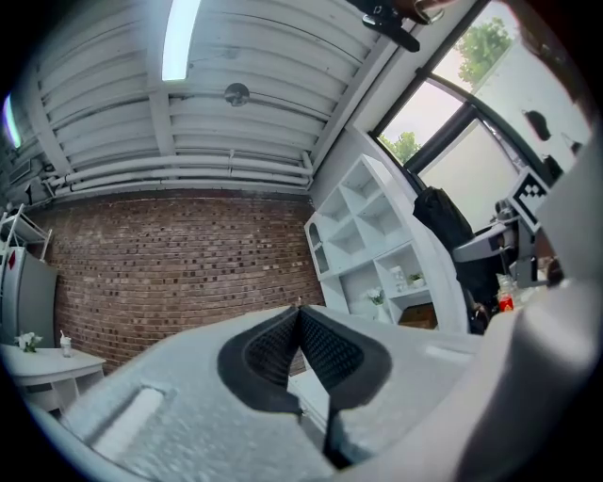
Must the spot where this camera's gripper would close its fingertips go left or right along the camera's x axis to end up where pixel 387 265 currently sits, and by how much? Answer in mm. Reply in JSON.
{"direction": "right", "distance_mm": 555}

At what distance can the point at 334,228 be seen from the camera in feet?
4.61

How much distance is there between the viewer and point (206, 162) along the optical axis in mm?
1162

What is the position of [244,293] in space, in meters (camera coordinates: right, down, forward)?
(-0.509, 0.494, 1.193)

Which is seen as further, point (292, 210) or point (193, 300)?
point (292, 210)

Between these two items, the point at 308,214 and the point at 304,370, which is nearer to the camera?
the point at 304,370

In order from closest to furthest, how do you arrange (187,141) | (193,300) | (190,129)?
(193,300) → (190,129) → (187,141)

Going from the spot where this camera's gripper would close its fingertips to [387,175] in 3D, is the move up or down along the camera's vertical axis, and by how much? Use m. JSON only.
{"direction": "up", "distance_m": 0.490}

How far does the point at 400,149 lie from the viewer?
3.759ft

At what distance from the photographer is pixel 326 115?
135.3 cm

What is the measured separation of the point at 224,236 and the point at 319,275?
1.04 metres

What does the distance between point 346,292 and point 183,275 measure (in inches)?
62.92

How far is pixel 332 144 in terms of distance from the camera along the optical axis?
5.162 ft

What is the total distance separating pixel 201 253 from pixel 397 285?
5.138ft

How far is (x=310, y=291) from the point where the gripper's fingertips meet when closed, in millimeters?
1435

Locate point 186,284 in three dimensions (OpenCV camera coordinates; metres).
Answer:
(-0.998, 0.401, 1.009)

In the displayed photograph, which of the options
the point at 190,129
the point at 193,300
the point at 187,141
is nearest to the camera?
the point at 193,300

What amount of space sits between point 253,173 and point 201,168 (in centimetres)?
58.3

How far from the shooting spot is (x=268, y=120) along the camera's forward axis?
4.216 feet

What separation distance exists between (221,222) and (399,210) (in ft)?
5.09

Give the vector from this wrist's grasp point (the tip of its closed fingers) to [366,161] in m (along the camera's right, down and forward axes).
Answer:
(0.421, -0.564, 0.709)

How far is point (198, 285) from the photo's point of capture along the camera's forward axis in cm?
105.4

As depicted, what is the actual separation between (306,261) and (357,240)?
24.26 inches

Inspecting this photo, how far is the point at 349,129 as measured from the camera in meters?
1.30

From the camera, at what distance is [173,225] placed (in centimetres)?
115.8

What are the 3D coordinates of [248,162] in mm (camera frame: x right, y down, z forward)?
(-547, -802, 1331)

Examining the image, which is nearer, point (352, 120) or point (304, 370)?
point (304, 370)
